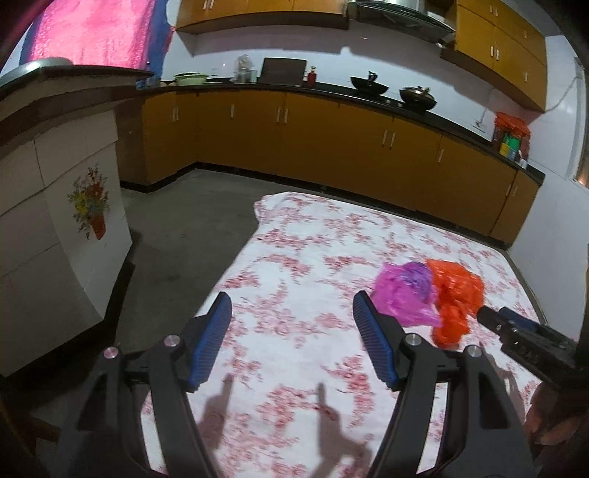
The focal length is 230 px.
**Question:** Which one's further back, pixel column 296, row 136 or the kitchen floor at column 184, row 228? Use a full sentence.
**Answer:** Between pixel column 296, row 136 and the kitchen floor at column 184, row 228, the more distant from the lens is pixel column 296, row 136.

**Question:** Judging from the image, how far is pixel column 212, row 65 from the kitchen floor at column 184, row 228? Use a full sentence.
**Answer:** The direct distance between pixel column 212, row 65 and the kitchen floor at column 184, row 228 works out to 6.1 feet.

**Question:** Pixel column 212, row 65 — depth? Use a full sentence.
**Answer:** From the lens, pixel column 212, row 65 is about 5.6 feet away.

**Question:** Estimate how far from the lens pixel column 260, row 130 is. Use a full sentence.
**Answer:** The photo places pixel column 260, row 130 at a depth of 5.0 feet.

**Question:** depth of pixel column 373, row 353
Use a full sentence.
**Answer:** Pixel column 373, row 353 lies at roughly 0.3 feet from the camera.

